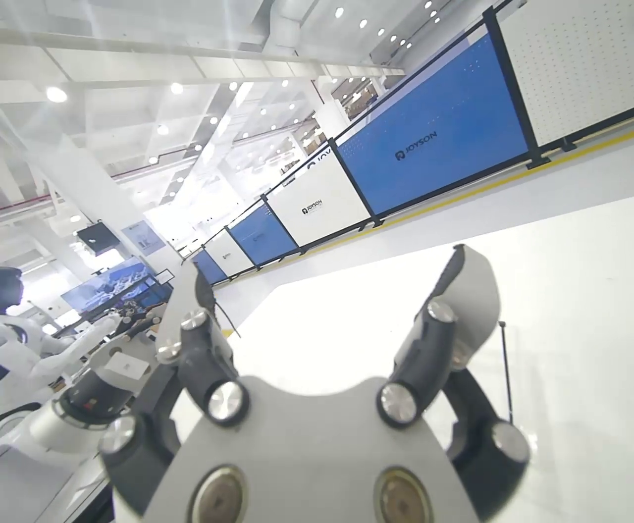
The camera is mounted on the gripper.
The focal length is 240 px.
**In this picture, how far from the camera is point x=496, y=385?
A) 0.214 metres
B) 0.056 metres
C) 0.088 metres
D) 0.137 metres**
A)

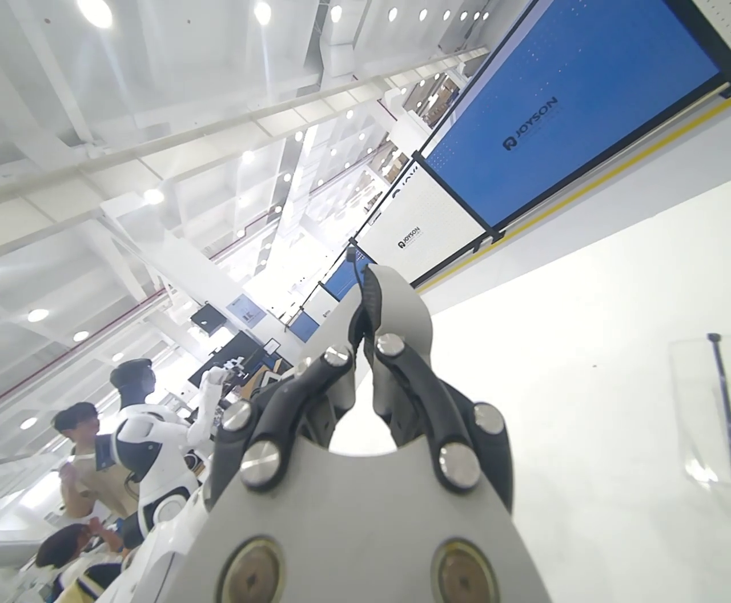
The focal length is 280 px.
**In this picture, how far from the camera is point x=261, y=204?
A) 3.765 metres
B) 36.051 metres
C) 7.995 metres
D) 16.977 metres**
C)

